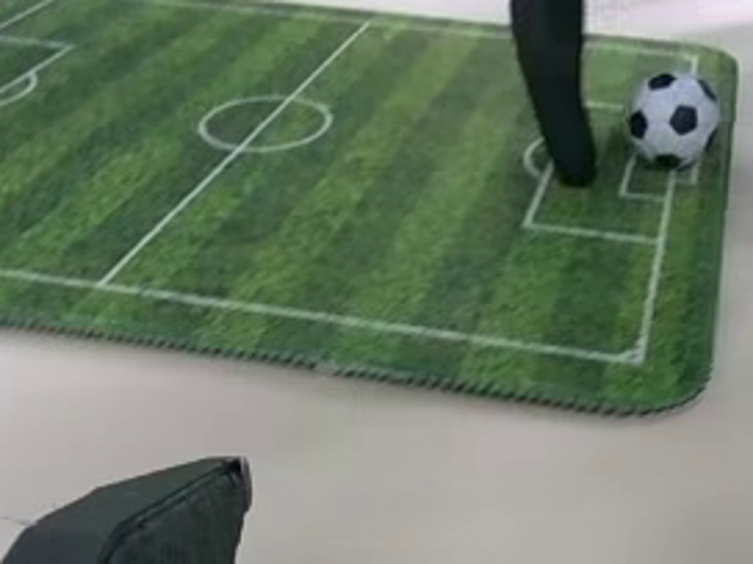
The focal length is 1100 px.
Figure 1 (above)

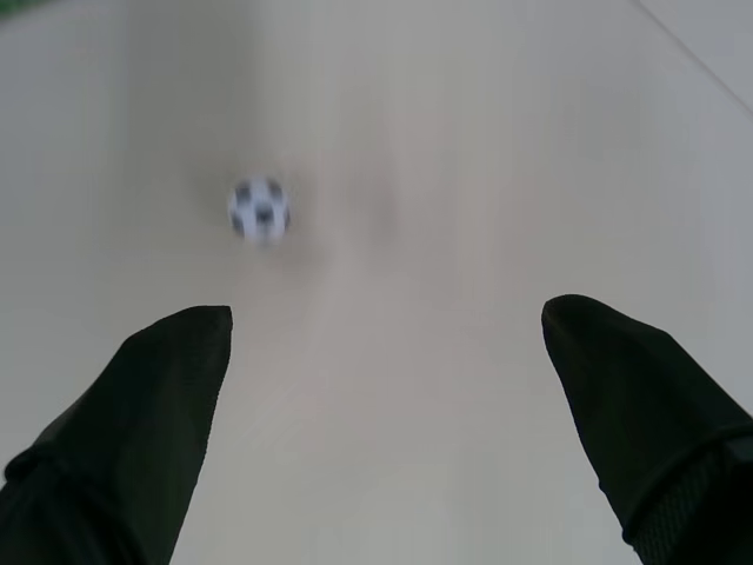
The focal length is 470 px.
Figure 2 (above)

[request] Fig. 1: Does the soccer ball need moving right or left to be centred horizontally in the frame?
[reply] Left
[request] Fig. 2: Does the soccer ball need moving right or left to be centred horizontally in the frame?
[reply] Right
